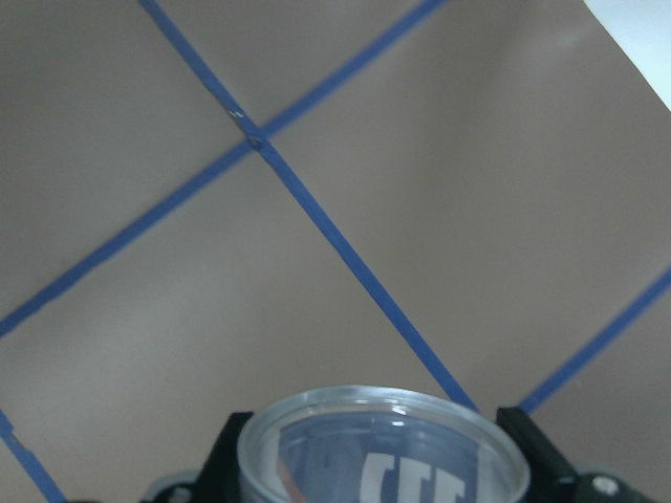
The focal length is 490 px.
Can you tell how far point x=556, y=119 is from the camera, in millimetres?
334 millimetres

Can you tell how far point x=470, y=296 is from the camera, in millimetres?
322 millimetres

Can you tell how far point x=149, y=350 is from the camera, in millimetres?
309 millimetres

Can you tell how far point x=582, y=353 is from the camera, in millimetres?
323 millimetres

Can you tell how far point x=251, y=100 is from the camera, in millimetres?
325 millimetres

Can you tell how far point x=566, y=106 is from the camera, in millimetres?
335 millimetres

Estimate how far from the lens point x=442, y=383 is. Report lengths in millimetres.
316 millimetres

